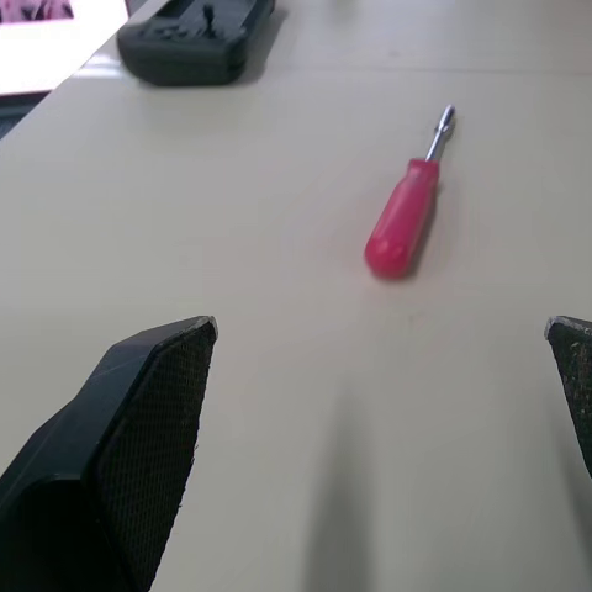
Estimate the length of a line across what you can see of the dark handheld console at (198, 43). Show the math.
True size ≈ 10.6 cm
Edges: (116, 43), (255, 43)
Size in the image = 255 − 116 = 139 px
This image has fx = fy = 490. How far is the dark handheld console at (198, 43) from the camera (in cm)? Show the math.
Distance = focal length × true size ÷ size in the image = 490 × 10.6 ÷ 139 = 37.4 cm
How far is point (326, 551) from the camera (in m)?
0.143
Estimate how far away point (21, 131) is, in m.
0.355
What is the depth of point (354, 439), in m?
0.168
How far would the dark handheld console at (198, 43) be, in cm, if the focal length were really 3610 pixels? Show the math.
Distance = focal length × true size ÷ size in the image = 3610 × 10.6 ÷ 139 = 275.3 cm
